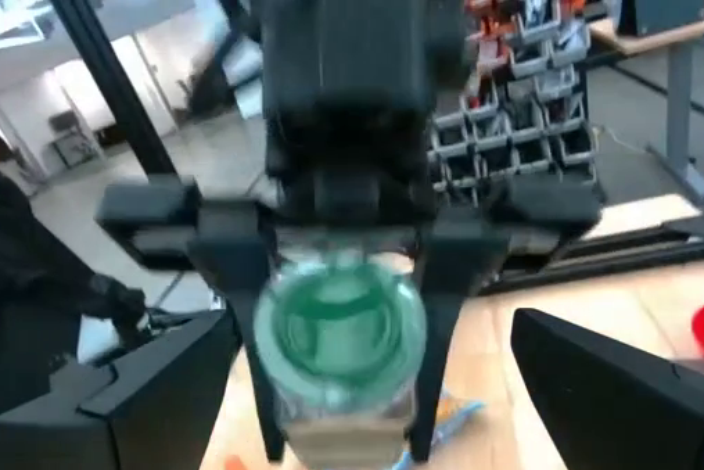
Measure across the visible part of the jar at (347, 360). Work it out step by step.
Real size ≈ 4.0 cm
Edge pixels: (263, 365), (423, 357)
Apparent size = sqrt((423 - 263)^2 + (365 - 357)^2) = 160 px
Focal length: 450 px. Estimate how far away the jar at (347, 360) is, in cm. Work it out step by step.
Depth = focal length * real size / apparent size = 450 * 4.0 / 160 = 11.2 cm
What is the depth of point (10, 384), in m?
1.226
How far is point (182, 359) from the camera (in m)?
0.078
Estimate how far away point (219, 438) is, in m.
0.615
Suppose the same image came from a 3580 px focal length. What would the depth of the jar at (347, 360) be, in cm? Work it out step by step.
Depth = focal length * real size / apparent size = 3580 * 4.0 / 160 = 89.5 cm
